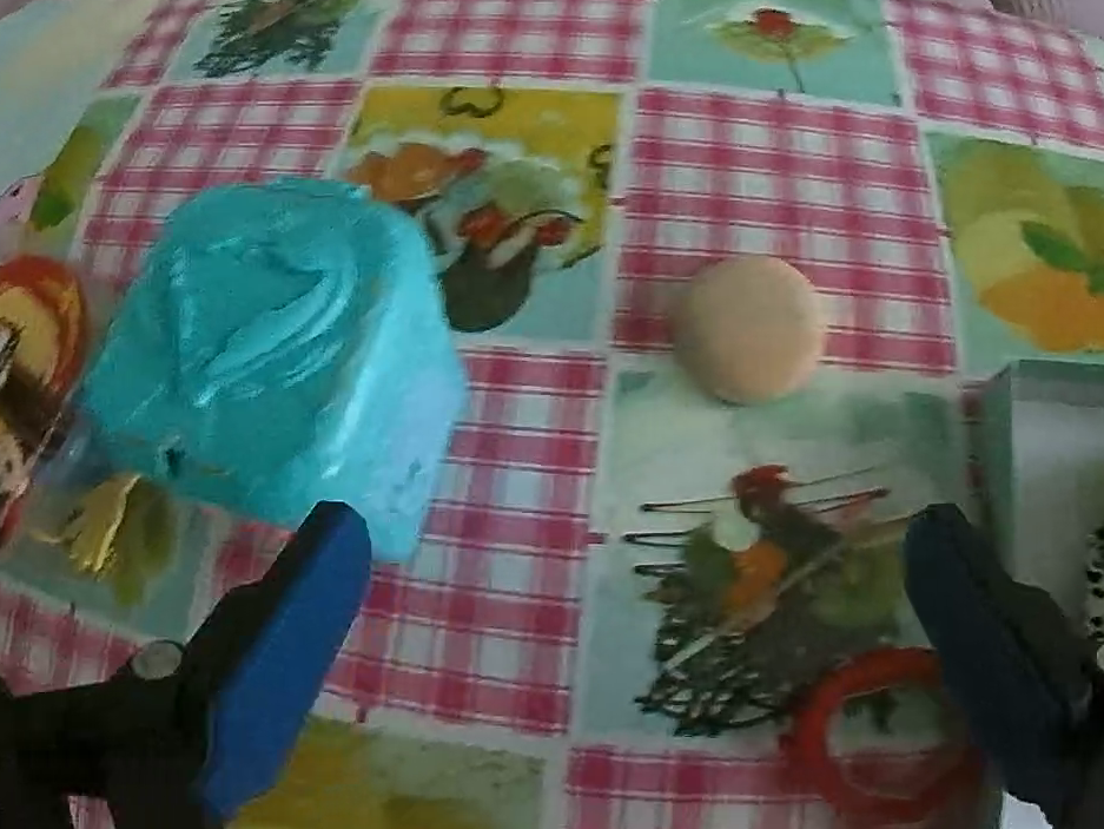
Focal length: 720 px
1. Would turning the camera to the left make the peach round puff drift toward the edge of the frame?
Yes.
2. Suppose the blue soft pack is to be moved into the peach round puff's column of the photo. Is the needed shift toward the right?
Yes.
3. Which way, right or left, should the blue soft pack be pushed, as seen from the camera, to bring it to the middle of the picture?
Right.
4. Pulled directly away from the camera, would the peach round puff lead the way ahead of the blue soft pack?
Yes.
